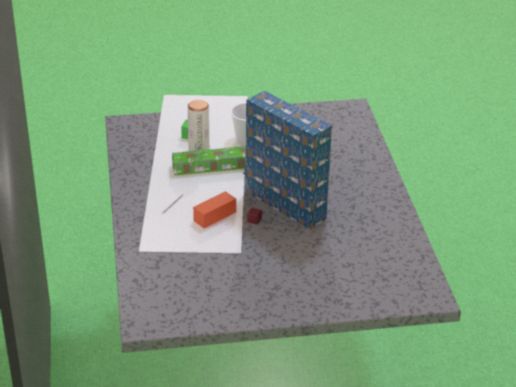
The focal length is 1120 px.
true distance the block at x=214, y=210 to the box at x=288, y=159: 0.20 m
the cube at x=254, y=215 camera distance: 2.54 m
the spot at pixel x=344, y=135 camera distance: 2.87 m
the can at x=198, y=125 distance to camera: 2.73 m
distance from camera to the box at x=288, y=159: 2.49 m
the block at x=214, y=210 camera depth: 2.53 m
